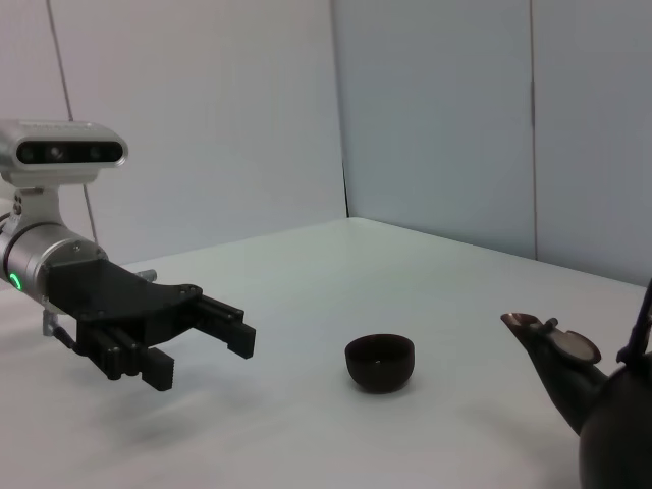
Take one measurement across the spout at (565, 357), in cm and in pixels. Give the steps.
True span ≈ 3.0 cm
Edges: (538, 375), (591, 342)
Span in pixels = sqrt((591 - 538)^2 + (375 - 342)^2) = 62 px
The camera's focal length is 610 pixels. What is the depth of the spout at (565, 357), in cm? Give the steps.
Depth = focal length * true span / span in pixels = 610 * 3.0 / 62 = 29.5 cm
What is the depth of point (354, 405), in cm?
42.6
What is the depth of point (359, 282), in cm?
69.1
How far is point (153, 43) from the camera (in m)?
0.820
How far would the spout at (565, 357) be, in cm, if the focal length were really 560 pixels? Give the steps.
Depth = focal length * true span / span in pixels = 560 * 3.0 / 62 = 27.1 cm
